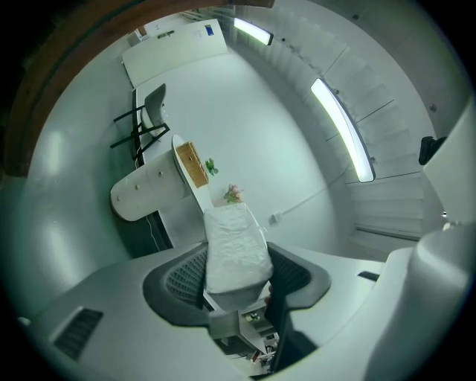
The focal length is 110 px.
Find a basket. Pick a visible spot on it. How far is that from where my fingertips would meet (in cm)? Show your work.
Where the fingertips would meet: pixel (244, 240), depth ~ 11.0 cm
Basket: pixel (187, 154), depth ~ 67.0 cm
Forward = object depth - fingertip depth = 67.0 - 11.0 = 56.0 cm
Right of the fingertips ~ -32.4 cm
Down from the fingertips ~ -27.4 cm
Straight-line distance = sqrt(forward**2 + right**2 + down**2) = sqrt(56.0**2 + (-32.4)**2 + (-27.4)**2) = 70.3 cm
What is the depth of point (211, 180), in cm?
126.1
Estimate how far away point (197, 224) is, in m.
1.196
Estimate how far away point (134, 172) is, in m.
0.709
